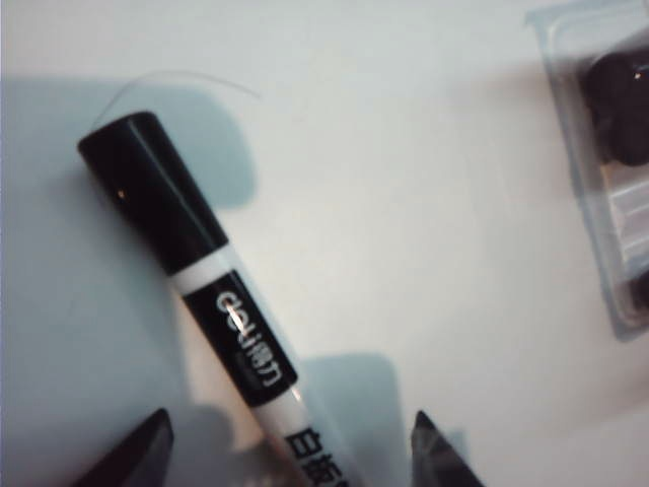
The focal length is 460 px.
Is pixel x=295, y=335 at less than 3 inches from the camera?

No

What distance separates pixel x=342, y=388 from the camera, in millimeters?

118 millimeters

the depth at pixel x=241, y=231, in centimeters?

10.9 centimeters

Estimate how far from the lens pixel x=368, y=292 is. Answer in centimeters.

11.9 centimeters

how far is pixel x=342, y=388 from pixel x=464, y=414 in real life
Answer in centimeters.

3.7 centimeters

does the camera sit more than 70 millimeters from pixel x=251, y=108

Yes

